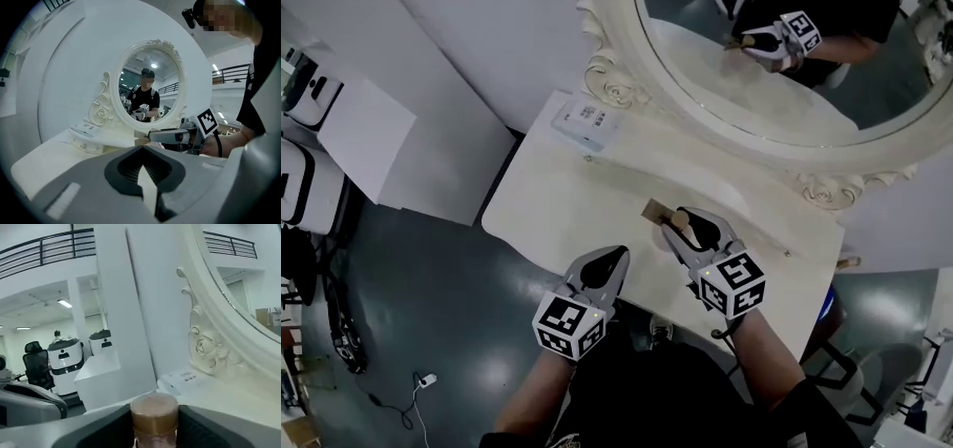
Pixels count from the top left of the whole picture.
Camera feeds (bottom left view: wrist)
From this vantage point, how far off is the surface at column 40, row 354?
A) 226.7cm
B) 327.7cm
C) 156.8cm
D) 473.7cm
B
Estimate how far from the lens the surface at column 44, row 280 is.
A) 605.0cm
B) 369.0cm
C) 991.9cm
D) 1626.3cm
B
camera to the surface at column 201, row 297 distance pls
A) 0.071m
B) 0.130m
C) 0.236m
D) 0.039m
C
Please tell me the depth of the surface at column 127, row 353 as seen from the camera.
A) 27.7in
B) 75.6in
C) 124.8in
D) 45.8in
D
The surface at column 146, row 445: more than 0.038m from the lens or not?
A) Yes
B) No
A
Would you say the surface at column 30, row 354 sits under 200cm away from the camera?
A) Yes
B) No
B
